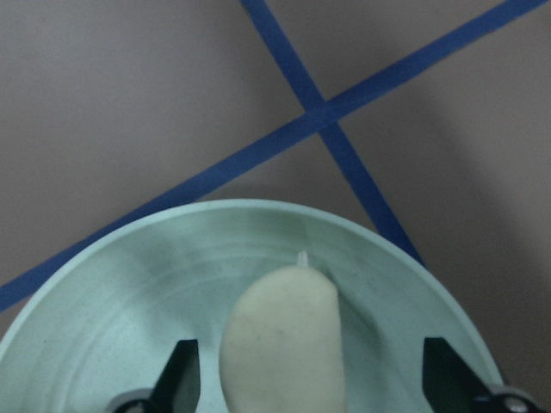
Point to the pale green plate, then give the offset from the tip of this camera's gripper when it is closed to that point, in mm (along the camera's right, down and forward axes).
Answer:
(103, 318), offset (-84, -12, 3)

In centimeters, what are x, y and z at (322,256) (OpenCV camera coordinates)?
(1.7, 2.1, 16.2)

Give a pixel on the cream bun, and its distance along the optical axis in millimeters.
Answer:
(284, 340), 132 millimeters

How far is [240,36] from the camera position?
0.593 feet

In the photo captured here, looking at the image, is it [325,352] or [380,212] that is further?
[380,212]

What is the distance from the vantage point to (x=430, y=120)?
0.579 ft

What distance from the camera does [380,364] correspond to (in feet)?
0.542

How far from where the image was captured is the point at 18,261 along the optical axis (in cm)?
17.3

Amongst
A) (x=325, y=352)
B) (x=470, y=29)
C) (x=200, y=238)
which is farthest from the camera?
(x=470, y=29)

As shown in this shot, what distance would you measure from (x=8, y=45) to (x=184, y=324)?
0.494 ft

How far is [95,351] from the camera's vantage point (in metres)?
0.165

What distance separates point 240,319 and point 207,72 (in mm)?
110

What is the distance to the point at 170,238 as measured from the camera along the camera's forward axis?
15.5cm

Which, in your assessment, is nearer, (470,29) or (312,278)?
(312,278)

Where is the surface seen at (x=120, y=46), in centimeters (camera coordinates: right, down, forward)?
(-7.2, -7.3, 18.1)

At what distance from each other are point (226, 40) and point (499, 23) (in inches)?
4.88

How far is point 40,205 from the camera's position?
0.175 meters

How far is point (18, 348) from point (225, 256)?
0.083 m

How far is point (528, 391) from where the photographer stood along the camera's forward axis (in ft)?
0.547
